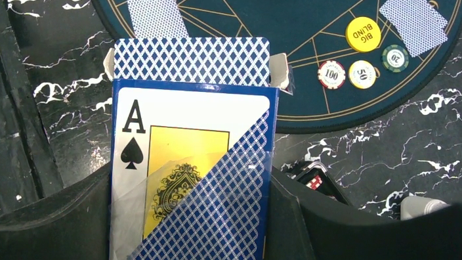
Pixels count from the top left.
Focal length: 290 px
Prompt: What would a ruler say the playing card at <193, 60> is, lengthwise?
Response: 6.1 cm.

Prompt: the playing card at <193, 60> how wide
Response: 1.8 cm.

Prompt: How far from the camera would you say the playing card at <193, 60> is?
Response: 11.3 cm.

